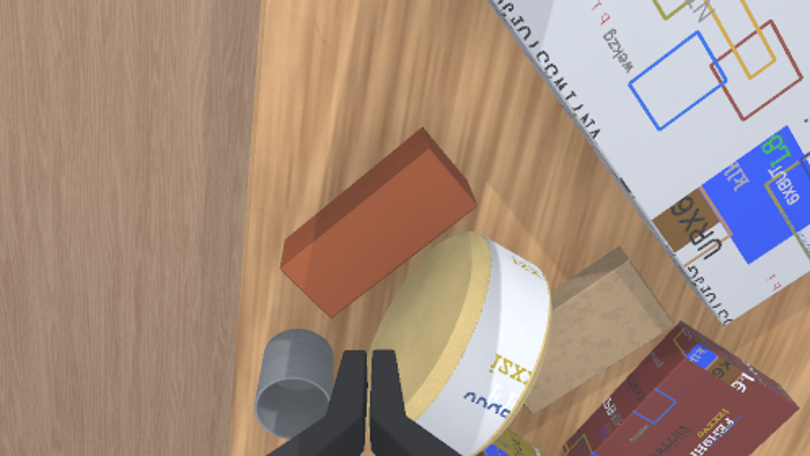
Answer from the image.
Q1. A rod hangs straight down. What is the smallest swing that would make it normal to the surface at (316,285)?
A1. ~0 degrees.

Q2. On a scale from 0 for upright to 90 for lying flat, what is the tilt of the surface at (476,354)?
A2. ~62 degrees.

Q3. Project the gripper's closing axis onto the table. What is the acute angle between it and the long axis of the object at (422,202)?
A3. ~39 degrees.

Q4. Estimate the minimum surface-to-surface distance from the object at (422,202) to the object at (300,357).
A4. ~2.4cm.

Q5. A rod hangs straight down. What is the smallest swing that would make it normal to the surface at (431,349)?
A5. ~90 degrees.

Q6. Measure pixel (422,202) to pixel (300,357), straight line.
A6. ~8.4cm.

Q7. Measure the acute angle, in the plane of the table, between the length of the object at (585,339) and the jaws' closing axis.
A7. ~37 degrees.

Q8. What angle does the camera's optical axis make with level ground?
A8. ~66 degrees.

